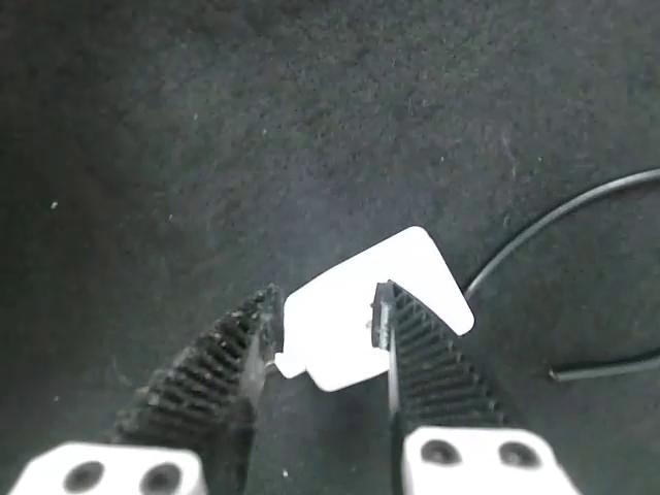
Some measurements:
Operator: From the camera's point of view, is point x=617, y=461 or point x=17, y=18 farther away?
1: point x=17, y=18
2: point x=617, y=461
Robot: 2
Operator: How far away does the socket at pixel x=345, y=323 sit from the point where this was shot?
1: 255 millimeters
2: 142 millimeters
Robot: 2
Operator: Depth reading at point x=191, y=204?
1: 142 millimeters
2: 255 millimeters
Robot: 1
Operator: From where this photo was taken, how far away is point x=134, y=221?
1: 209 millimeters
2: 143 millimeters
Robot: 2
